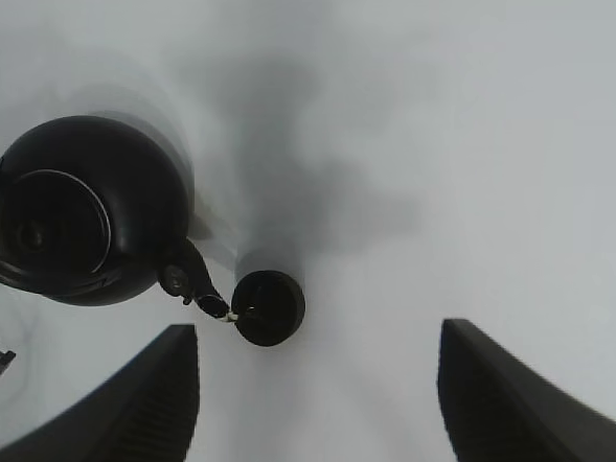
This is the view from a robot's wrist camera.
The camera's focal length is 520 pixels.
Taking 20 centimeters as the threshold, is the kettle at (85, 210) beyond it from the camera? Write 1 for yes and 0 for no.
1
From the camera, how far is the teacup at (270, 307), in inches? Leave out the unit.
14.4
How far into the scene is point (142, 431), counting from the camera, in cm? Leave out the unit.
8.6
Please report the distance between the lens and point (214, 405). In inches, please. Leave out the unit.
16.2
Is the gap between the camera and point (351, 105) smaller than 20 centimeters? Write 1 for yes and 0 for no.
0
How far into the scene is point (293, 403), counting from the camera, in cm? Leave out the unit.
38.6
